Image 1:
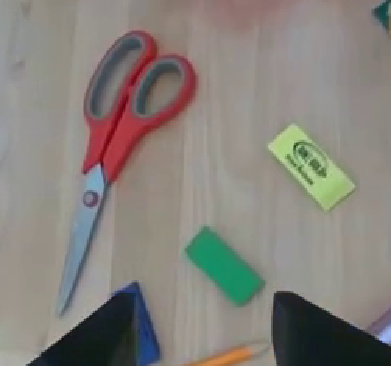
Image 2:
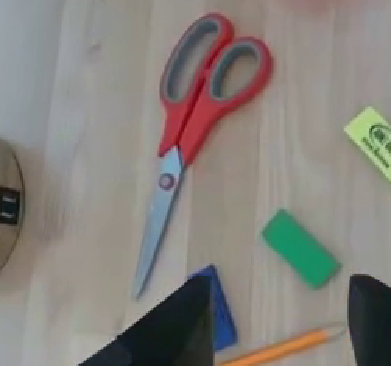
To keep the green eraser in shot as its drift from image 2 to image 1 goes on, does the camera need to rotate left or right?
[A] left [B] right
A
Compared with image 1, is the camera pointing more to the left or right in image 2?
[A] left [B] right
A
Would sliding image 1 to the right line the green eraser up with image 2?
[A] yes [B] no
A
